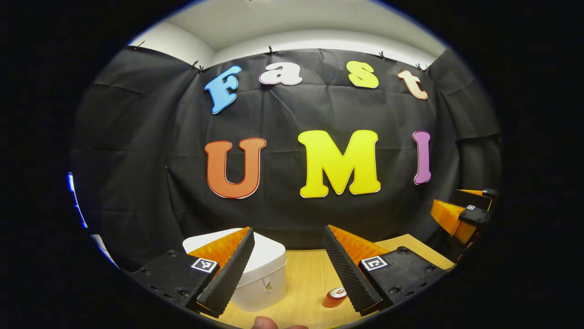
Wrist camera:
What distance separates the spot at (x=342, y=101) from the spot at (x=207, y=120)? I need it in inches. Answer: 26.4 in
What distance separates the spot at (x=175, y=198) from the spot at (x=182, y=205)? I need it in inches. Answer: 2.3 in
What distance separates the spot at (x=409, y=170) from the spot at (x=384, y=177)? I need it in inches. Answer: 6.2 in
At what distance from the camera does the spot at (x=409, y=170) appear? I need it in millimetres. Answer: 503 mm
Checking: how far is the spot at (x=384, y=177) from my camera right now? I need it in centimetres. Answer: 51.6 cm
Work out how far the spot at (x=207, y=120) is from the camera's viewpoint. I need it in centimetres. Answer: 62.7 cm
